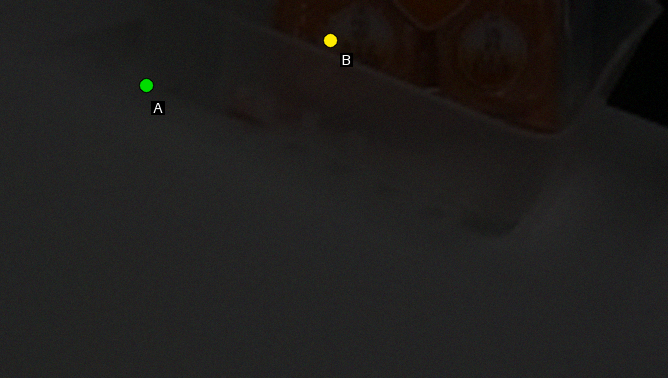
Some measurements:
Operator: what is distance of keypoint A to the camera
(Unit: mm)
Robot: about 434 mm
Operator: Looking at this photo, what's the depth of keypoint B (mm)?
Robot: about 426 mm
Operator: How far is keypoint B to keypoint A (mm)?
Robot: about 98 mm
